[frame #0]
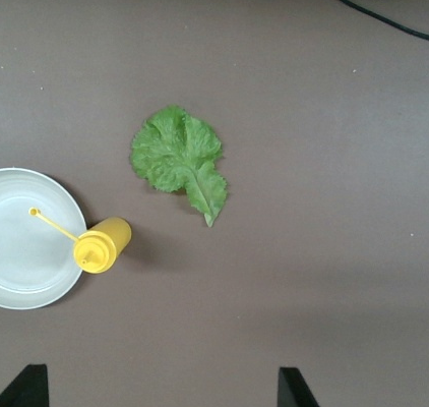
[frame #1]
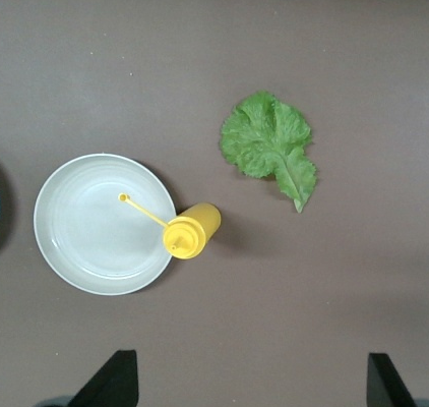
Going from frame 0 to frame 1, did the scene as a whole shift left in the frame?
no
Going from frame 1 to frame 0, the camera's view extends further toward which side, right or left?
right
